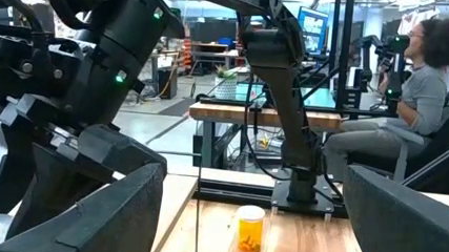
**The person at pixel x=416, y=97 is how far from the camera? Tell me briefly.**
Estimated at 66.1 in.

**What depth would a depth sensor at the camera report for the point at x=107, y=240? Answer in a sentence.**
I'd estimate 2.7 in.

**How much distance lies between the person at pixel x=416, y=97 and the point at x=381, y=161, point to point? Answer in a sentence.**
My estimate is 14.2 in.

